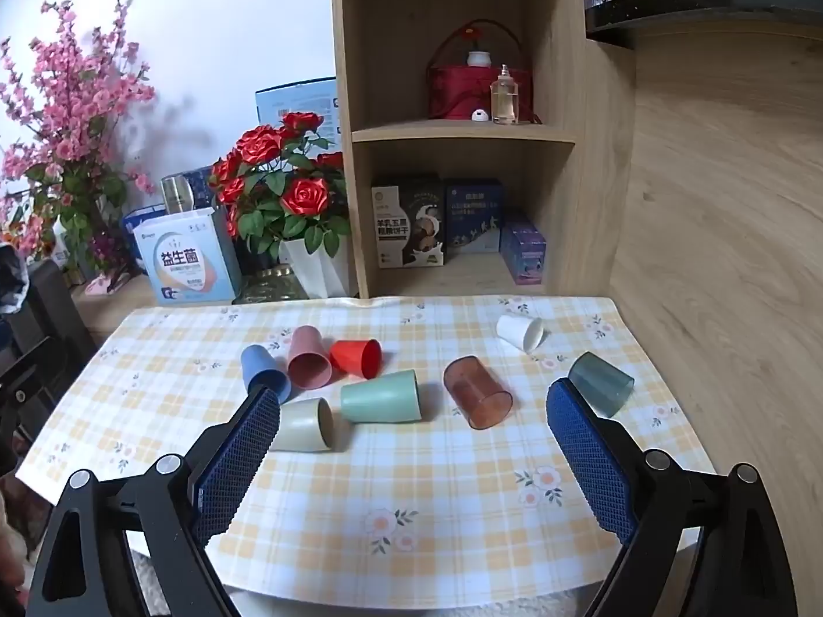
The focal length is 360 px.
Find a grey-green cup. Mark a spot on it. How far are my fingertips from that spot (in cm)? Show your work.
Where the fingertips would meet: pixel (412, 393), depth: about 12.9 cm
Grey-green cup: pixel (387, 399), depth: about 46.3 cm
Forward = object depth - fingertip depth = 46.3 - 12.9 = 33.4 cm
Right of the fingertips: about -3.0 cm
Down from the fingertips: about 10.3 cm
Distance = sqrt(forward^2 + right^2 + down^2) = sqrt(33.4^2 + (-3.0)^2 + 10.3^2) = 35.1 cm
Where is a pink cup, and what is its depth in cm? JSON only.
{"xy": [310, 370], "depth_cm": 57.6}
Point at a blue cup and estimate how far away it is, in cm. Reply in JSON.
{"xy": [258, 367], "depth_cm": 49.8}
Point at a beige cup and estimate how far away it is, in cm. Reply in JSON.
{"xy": [306, 425], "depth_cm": 41.7}
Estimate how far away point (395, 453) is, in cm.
45.0
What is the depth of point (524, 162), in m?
0.90
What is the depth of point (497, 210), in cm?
94.3
